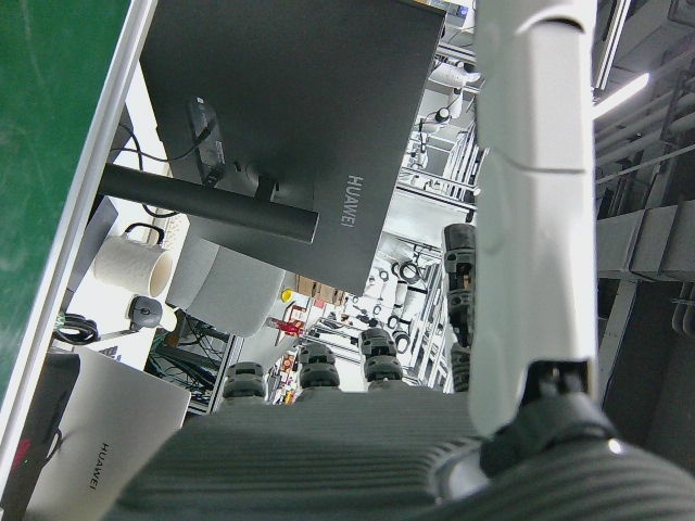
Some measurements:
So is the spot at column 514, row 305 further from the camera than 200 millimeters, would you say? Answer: No
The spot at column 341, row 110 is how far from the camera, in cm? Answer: Approximately 53 centimeters
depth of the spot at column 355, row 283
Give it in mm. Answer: Approximately 795 millimeters
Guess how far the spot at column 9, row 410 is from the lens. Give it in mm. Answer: Approximately 231 millimeters
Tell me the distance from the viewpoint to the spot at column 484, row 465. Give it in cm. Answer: Approximately 9 centimeters
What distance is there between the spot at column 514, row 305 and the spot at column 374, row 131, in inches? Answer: Approximately 19 inches
